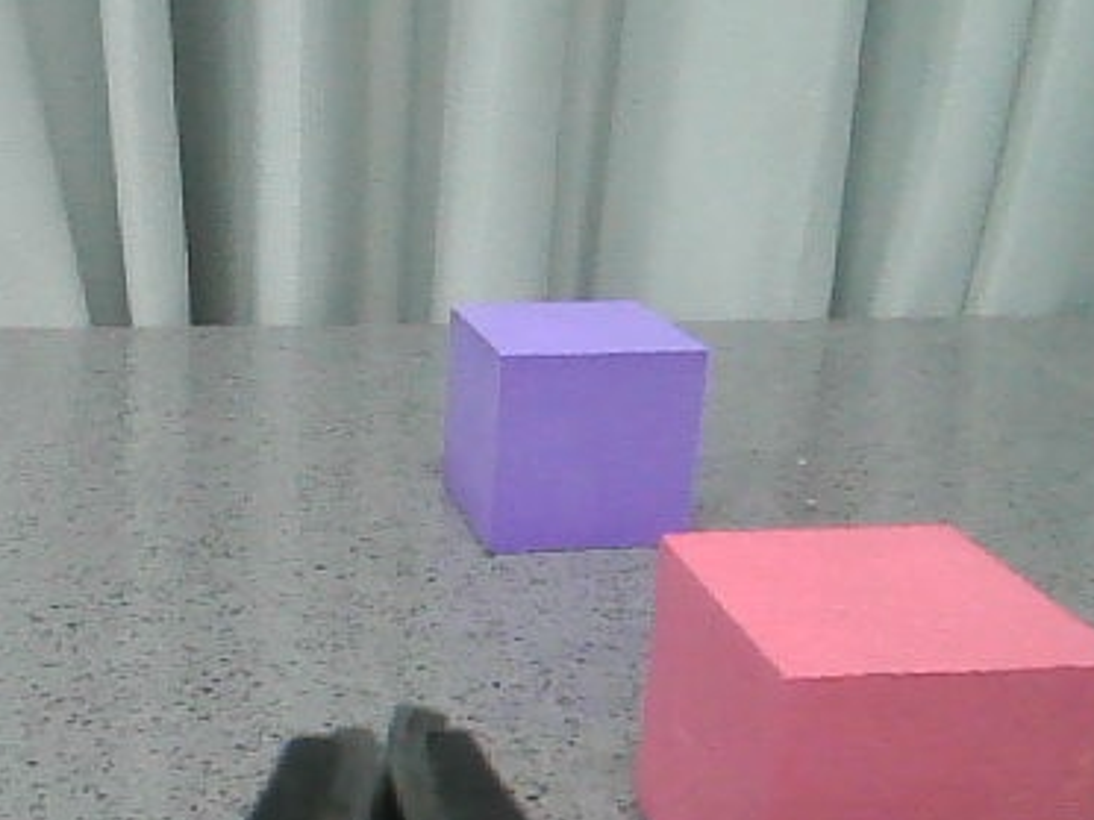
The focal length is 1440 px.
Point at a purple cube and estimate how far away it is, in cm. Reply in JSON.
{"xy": [577, 421], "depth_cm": 40.2}
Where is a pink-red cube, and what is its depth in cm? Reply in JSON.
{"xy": [880, 739], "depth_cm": 22.9}
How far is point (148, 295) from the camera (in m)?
0.649
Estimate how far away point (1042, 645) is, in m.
0.235
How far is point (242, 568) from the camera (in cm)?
40.0
